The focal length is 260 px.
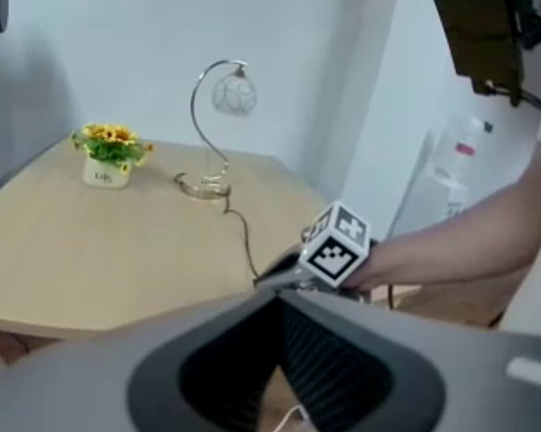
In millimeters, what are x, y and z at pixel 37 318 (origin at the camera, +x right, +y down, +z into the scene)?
(-309, 154, 282)

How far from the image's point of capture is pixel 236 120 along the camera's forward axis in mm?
1185

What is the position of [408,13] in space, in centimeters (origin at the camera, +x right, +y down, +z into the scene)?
(69.4, -95.2, 94.7)

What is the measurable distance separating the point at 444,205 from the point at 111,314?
1.70 metres

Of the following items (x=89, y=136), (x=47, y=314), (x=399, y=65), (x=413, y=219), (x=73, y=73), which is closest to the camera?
(x=47, y=314)

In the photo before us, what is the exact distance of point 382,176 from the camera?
139.3cm

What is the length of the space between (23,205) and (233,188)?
585 millimetres

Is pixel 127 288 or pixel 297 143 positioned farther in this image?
pixel 297 143

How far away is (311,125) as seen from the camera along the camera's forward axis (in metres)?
1.34

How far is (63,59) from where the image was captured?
762mm

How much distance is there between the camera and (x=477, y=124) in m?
1.35

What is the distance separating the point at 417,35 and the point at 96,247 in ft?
5.11

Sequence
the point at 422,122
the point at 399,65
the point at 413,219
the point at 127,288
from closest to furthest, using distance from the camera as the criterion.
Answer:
the point at 127,288
the point at 399,65
the point at 422,122
the point at 413,219

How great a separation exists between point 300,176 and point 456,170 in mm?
1022

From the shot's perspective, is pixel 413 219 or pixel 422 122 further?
pixel 413 219

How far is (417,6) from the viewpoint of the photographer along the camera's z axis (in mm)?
940

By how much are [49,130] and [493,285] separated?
136.32 inches

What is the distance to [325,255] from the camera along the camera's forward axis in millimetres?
340

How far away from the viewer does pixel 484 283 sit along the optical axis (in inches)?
83.03

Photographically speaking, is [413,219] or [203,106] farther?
[413,219]

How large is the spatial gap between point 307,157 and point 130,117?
94.2 centimetres

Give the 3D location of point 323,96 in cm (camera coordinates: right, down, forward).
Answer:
(28.9, -62.9, 127.7)

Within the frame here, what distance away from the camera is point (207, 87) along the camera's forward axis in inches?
41.51
